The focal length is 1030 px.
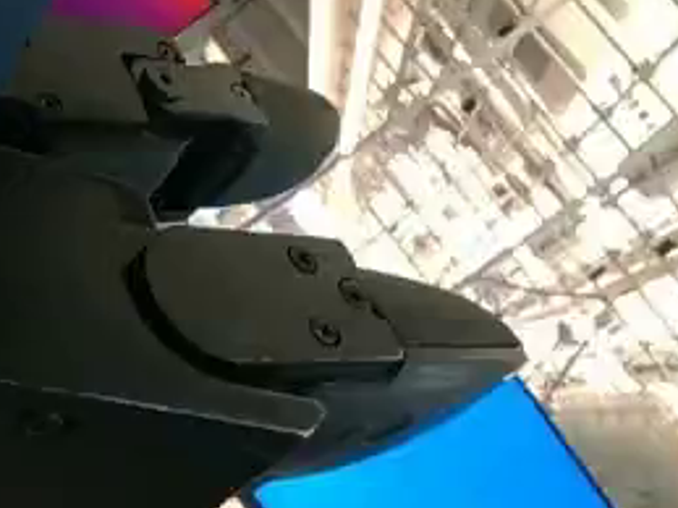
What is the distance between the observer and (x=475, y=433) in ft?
4.285

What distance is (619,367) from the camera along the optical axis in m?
5.424

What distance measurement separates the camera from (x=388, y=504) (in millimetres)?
1253

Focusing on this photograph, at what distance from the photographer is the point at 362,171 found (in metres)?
5.346
